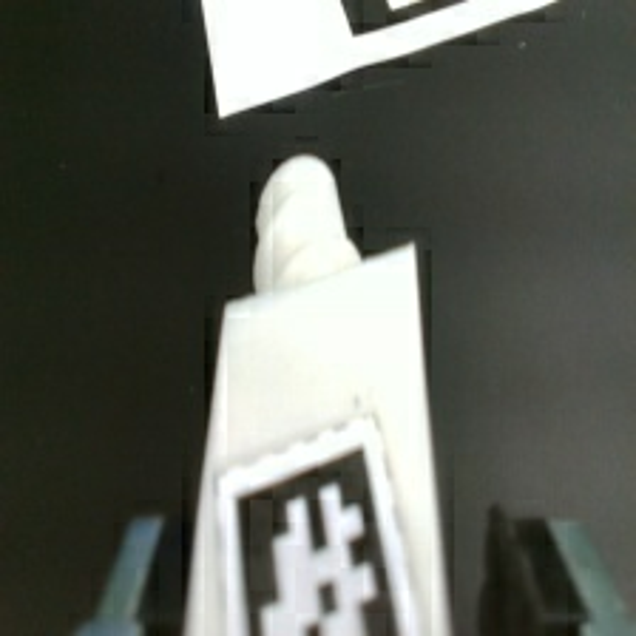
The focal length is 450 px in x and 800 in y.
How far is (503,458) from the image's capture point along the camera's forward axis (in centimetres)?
10.5

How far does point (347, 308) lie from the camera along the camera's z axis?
7.6 cm

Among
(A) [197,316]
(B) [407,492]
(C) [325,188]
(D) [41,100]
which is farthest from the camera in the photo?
(D) [41,100]

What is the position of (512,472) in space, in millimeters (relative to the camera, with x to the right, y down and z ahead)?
(44, 21, 103)

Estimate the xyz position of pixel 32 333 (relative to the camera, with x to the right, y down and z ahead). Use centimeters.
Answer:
(-7.7, 0.3, 12.0)

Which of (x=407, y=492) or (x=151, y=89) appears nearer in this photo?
(x=407, y=492)

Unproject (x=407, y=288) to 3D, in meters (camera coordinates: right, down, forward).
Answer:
(0.015, -0.002, 0.077)

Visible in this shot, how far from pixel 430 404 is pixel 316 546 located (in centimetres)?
5.7

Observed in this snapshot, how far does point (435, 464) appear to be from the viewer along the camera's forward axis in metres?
0.105

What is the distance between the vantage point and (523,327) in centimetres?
11.8

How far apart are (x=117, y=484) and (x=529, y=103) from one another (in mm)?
141

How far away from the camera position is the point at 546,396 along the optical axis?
11.1 centimetres

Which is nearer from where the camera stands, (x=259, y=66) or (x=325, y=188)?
(x=325, y=188)

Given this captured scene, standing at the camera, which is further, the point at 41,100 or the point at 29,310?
the point at 41,100

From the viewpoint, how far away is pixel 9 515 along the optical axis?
0.101 meters

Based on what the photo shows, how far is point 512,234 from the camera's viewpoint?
13.0 cm

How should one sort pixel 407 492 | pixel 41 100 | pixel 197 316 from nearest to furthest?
pixel 407 492, pixel 197 316, pixel 41 100

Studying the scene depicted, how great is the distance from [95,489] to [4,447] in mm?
25

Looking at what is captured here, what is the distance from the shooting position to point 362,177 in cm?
14.1

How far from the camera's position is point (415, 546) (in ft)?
0.199

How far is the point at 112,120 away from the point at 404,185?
9.9 cm
